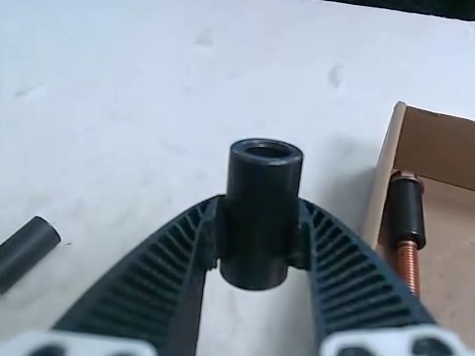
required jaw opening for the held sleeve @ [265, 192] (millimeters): 22
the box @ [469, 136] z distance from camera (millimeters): 251
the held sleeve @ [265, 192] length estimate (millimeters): 42
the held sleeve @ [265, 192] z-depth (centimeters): 12.0
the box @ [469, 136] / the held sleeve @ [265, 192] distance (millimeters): 171
